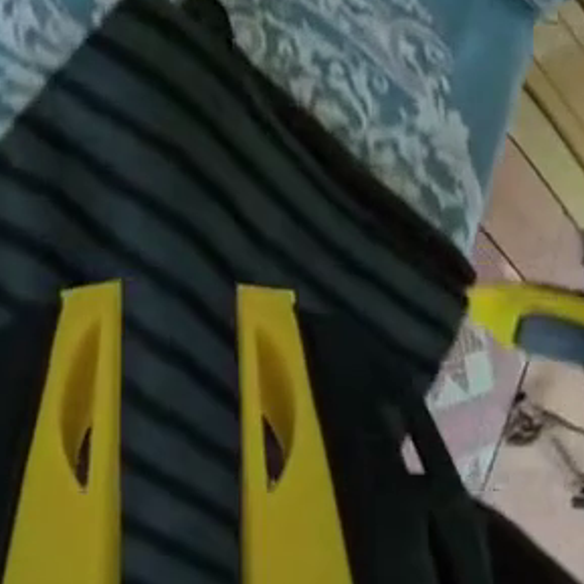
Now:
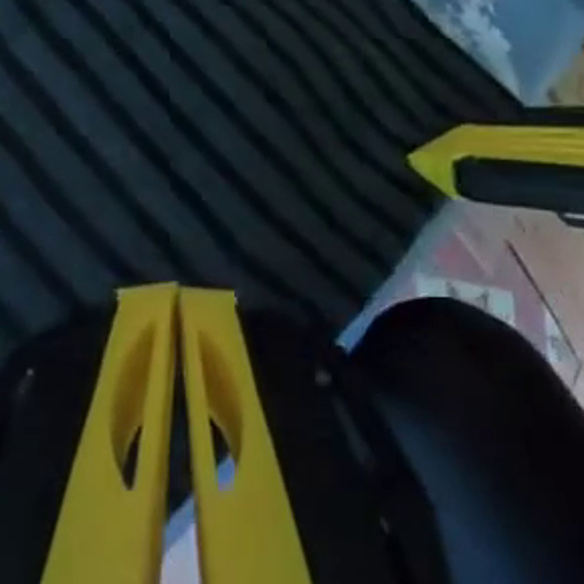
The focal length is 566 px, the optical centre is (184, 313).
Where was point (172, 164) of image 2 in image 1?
[164, 504]
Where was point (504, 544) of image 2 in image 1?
out of view
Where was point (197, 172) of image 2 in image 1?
[188, 503]
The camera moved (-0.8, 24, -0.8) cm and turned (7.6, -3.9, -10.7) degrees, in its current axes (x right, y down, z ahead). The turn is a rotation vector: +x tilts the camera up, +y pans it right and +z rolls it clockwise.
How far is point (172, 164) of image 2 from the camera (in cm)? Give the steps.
Same point in image 1: (164, 504)
Lens distortion: small
Corrected for the turn = (164, 504) rotated by (-7.6, 3.9, 10.7) degrees = (158, 587)
Shift in y = 587 - 164 = 423 px
Pixels from centre = 587 - 313 = 274 px
Depth = (focal length * move down - pixels from centre * move ahead) / shift = (566 * 24 - 274 * (-0.8)) / 423 = (13584 - (-219.2)) / 423 = 13803.2 / 423 = 32.6 cm
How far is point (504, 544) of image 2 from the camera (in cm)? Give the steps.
Same point in image 1: out of view, so can't triangulate
Estimated depth ≈ 28.0 cm
